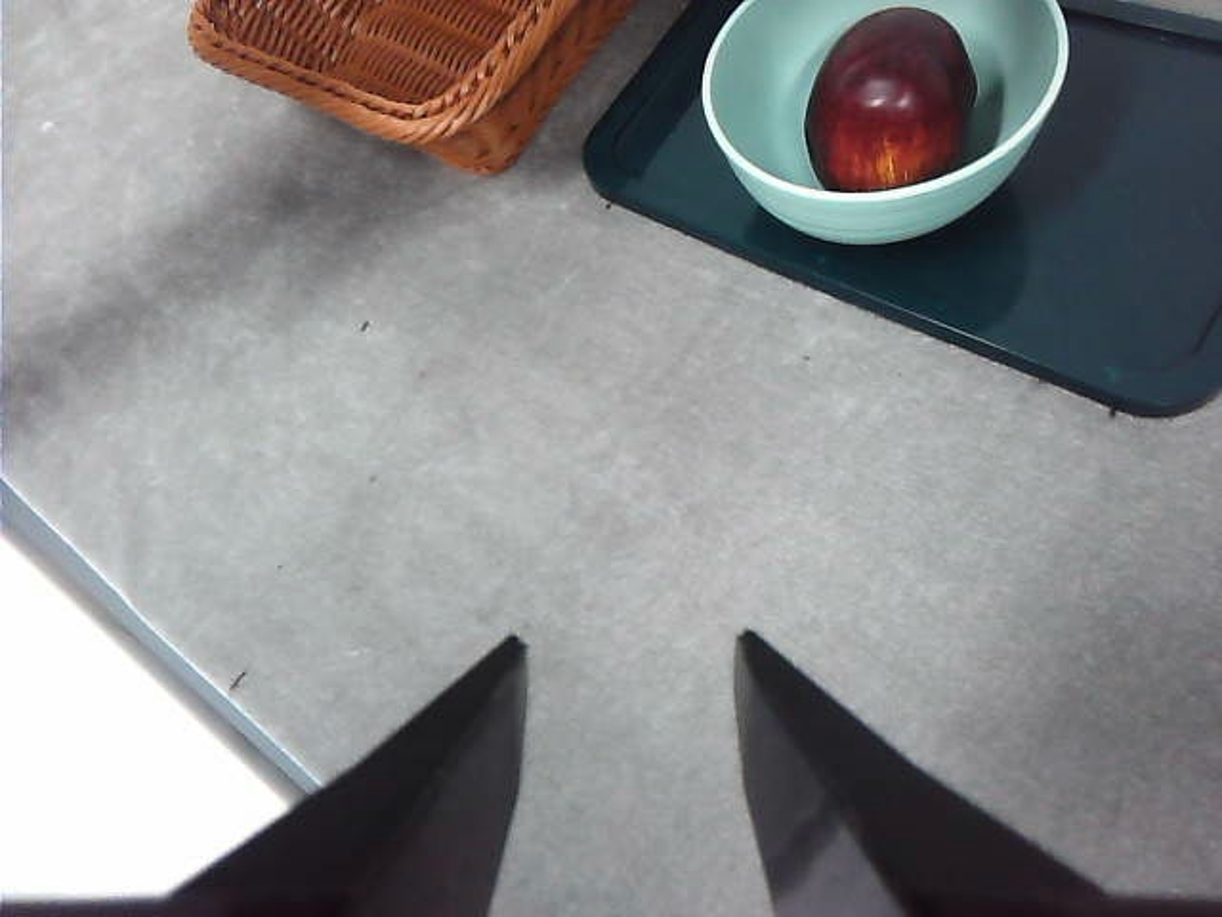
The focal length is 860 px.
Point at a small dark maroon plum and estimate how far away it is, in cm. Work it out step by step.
Position in the image: (892, 96)
Opposite edges: (810, 99), (974, 99)
Apparent span = 974 - 810 = 164 px
True span ~ 5.5 cm
Depth = focal length * true span / apparent span = 860 * 5.5 / 164 = 28.8 cm
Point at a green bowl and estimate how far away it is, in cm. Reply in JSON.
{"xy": [770, 48], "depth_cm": 33.7}
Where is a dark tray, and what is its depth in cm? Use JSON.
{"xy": [1079, 277], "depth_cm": 30.4}
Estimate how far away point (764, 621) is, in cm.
28.9
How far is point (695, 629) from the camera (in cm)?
29.4
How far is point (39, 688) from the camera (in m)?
0.356
